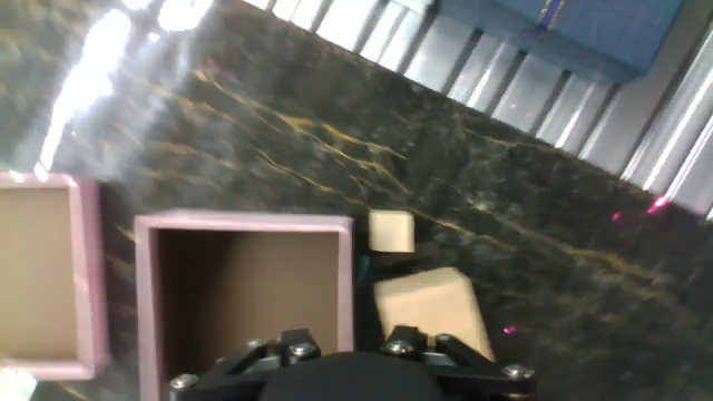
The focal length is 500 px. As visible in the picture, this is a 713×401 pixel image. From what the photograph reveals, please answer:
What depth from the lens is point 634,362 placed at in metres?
0.44

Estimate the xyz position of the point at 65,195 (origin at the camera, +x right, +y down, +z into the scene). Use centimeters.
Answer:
(-25.2, 0.0, 43.2)

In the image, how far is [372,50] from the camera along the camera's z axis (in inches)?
16.77

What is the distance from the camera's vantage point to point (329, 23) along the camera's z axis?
1.394ft

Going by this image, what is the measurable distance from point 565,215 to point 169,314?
347 millimetres

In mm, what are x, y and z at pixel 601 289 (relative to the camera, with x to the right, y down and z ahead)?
(209, 81, 437)

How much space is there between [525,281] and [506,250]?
0.03m

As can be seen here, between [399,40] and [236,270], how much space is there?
240 millimetres

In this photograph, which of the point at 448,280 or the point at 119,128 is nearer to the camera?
the point at 448,280

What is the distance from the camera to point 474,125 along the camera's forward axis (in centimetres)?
42.9

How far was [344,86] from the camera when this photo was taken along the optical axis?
42.8 centimetres

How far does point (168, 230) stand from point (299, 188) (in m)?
0.12

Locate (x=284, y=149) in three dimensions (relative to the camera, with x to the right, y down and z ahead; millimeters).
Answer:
(-65, -39, 432)

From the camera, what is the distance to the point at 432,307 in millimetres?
362

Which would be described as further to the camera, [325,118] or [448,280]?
[325,118]

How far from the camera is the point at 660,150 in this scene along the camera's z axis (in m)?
0.43

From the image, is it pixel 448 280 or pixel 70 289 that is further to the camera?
pixel 70 289

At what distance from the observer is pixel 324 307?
437 millimetres

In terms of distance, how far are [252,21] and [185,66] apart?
6.8 cm

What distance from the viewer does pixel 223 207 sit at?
1.429 feet

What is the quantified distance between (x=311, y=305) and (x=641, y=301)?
28.6 cm
